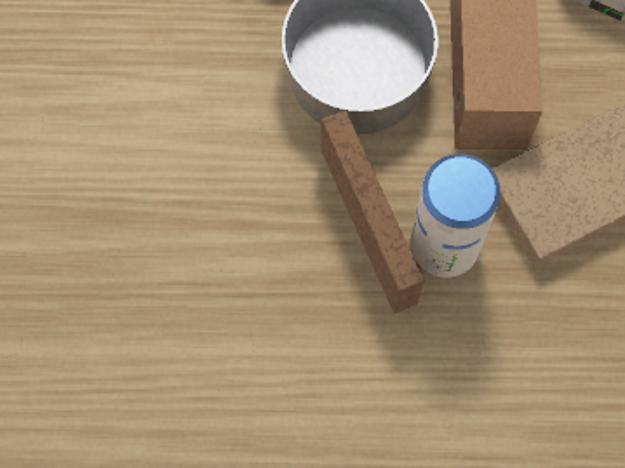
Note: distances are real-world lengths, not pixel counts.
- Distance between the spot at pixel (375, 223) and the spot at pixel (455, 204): 8.2 centimeters
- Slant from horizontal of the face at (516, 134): 90°
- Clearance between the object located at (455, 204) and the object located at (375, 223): 1.1 centimeters
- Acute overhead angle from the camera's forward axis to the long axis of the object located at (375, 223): 22°
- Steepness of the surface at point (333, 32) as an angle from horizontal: 0°
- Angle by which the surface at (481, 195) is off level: 0°
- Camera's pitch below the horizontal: 73°
